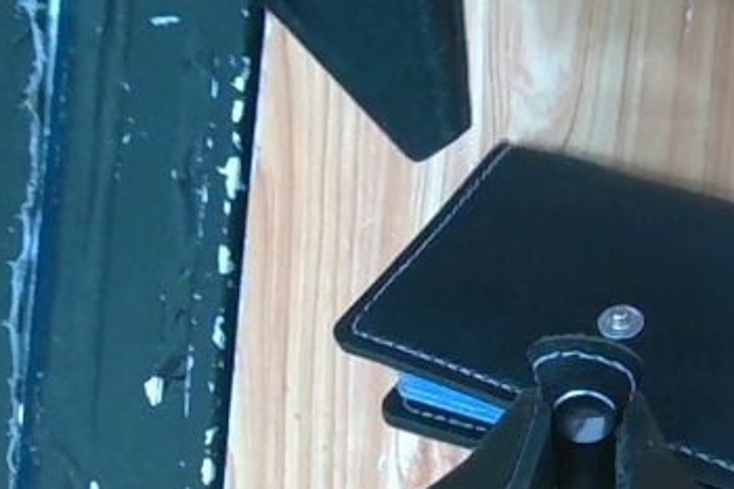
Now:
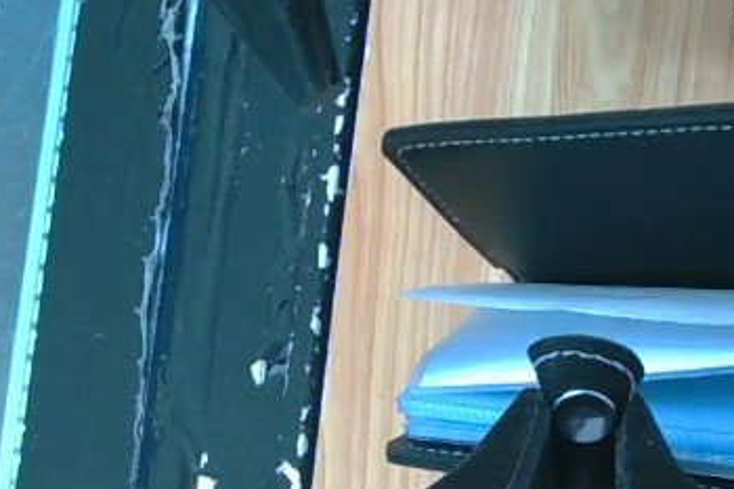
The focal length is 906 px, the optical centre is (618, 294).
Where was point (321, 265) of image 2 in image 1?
[223, 270]
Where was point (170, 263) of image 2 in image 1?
[44, 268]
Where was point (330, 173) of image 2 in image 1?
[229, 165]
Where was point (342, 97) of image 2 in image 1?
[241, 80]
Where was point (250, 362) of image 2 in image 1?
[143, 379]
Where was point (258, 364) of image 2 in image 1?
[153, 381]
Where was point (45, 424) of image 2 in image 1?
out of view
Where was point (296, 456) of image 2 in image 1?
[202, 484]
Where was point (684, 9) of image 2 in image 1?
out of view
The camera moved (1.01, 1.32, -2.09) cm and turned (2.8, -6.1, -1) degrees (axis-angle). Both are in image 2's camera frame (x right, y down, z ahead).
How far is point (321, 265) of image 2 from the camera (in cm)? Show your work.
In image 1: (223, 270)
Lens distortion: small
Without the rotation = (223, 270) rotated by (-2.8, 6.1, 1) degrees = (333, 309)
Parallax in y = 309 - 265 = 44 px
Pixels from centre = 309 - 294 = 15 px
Depth = (focal length * move down - pixels from centre * move ahead) / parallax = (906 * 1.32 - 15 * (-2.09)) / 44 = (1195.92 - (-31.35)) / 44 = 1227.27 / 44 = 27.9 cm
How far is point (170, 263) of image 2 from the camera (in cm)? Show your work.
In image 1: (44, 268)
Lens distortion: small
Without the rotation = (44, 268) rotated by (-2.8, 6.1, 1) degrees = (171, 304)
Parallax in y = 304 - 263 = 41 px
Pixels from centre = 304 - 294 = 10 px
Depth = (focal length * move down - pixels from centre * move ahead) / parallax = (906 * 1.32 - 10 * (-2.09)) / 41 = (1195.92 - (-20.9)) / 41 = 1216.82 / 41 = 29.7 cm
